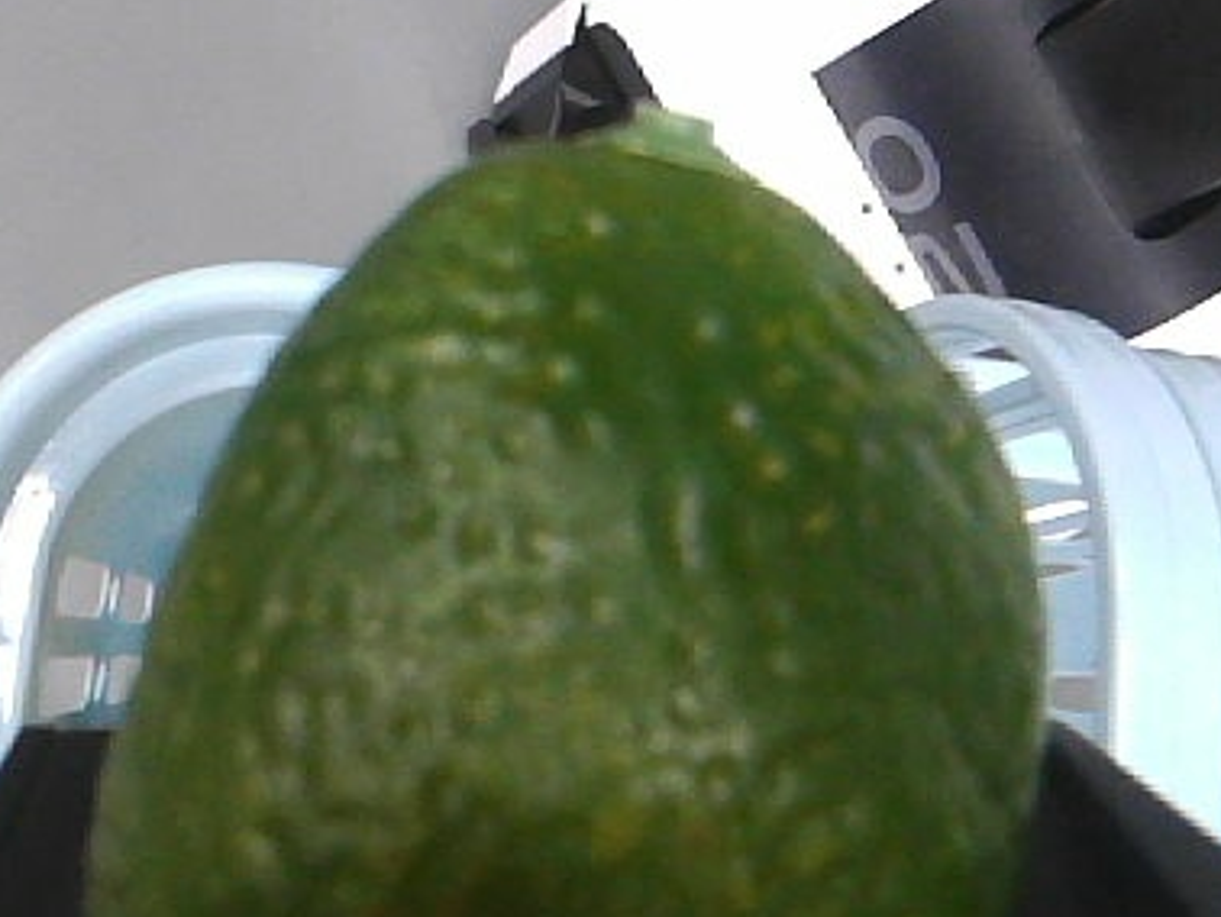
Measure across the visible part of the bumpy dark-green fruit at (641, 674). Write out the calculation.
Real size ≈ 5.4 cm
Edges: (140, 674), (1041, 674)
Size in the image = 1041 - 140 = 901 px
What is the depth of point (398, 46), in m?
1.18
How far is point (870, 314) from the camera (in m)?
0.10
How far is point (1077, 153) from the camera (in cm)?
85.8
